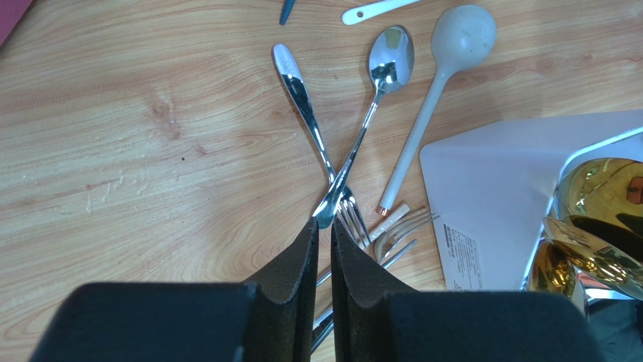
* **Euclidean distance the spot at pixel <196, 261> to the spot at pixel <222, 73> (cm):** 13.9
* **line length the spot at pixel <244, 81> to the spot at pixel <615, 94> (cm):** 35.2
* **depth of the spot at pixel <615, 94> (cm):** 31.6
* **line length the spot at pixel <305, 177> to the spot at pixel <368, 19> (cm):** 12.8
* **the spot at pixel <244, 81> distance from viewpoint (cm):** 23.0
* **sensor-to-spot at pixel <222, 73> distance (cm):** 22.6
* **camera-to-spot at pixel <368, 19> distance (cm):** 24.3
